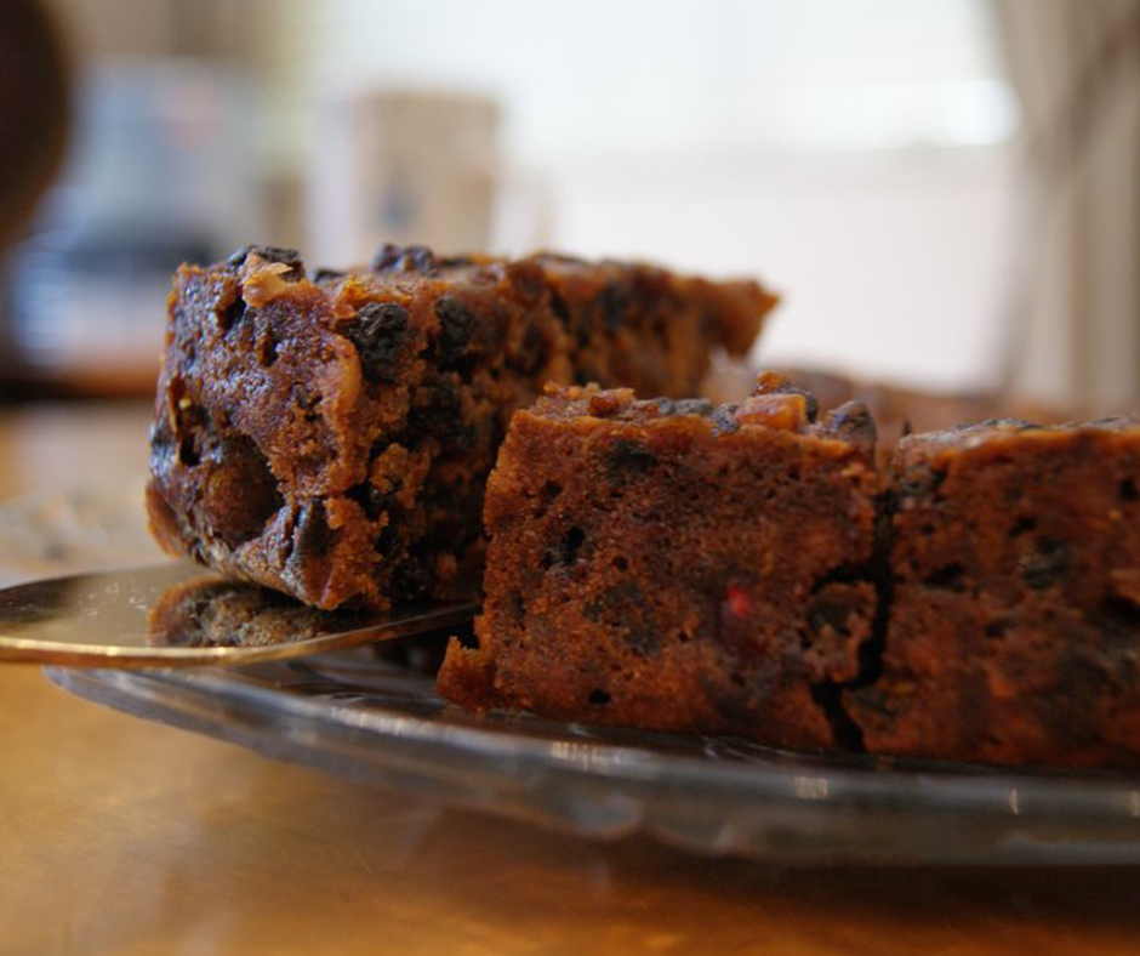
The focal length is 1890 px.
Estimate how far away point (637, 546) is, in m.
0.205
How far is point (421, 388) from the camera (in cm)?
22.2
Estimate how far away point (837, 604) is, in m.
0.200
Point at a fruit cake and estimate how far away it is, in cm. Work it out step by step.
Position in the image: (389, 402)
Edge pixels: (152, 484), (758, 285)
Size in pixels = sqrt((758 - 152)^2 + (484 - 285)^2) = 638 px
Actual size: about 7.5 cm
Distance from the camera = focal length * actual size / size in pixels = 1890 * 7.5 / 638 = 22.2 cm
